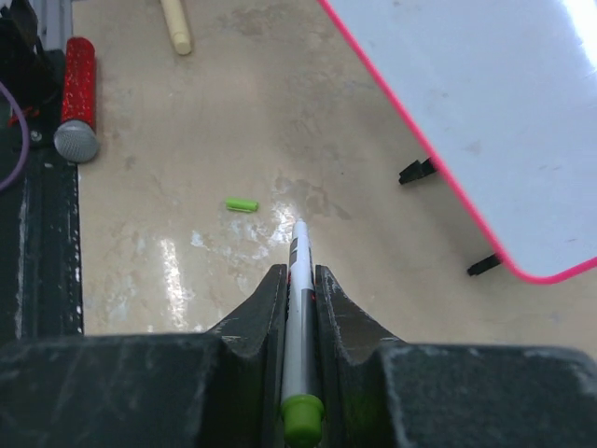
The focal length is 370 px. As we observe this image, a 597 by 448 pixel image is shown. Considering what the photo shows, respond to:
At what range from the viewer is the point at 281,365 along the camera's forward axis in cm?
9.4

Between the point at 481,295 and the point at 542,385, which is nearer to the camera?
the point at 542,385

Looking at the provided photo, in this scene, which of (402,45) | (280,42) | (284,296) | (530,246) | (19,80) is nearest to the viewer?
(284,296)

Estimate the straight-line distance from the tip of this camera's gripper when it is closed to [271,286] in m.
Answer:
0.032

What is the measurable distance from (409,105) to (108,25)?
2.013 feet

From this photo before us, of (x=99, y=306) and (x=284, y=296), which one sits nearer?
(x=284, y=296)

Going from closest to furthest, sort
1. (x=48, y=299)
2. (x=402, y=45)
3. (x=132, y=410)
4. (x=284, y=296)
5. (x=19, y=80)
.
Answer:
(x=132, y=410)
(x=284, y=296)
(x=402, y=45)
(x=48, y=299)
(x=19, y=80)

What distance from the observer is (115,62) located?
59.4 cm

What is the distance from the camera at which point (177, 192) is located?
0.487 metres

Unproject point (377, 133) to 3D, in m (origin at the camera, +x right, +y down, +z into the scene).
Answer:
(0.105, -0.143, 0.542)

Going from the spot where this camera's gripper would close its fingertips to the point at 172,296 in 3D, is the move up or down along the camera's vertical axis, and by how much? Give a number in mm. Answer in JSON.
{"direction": "down", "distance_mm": 59}

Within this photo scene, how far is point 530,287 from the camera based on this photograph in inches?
17.37

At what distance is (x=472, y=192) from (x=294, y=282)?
17.5 centimetres

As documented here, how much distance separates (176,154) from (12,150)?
0.220 metres

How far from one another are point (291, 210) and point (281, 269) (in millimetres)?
343

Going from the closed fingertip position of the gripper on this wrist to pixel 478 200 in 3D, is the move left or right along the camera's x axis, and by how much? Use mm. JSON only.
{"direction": "right", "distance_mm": 120}

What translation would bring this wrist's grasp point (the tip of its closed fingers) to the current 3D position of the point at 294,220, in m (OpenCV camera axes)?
(-0.014, -0.030, 0.324)

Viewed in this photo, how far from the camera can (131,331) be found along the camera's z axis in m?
0.406

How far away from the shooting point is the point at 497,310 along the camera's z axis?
42.7 cm

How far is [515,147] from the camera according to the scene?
235 mm

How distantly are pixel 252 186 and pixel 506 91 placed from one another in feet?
1.086

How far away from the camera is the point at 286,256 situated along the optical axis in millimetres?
451

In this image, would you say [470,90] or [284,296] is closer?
[284,296]

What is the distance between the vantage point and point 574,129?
8.48 inches

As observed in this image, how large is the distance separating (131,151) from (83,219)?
116 mm

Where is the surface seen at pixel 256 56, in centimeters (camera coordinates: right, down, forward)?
(-8.2, -28.9, 60.9)

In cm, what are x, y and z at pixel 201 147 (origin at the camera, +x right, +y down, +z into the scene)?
(-14.9, -11.8, 52.1)
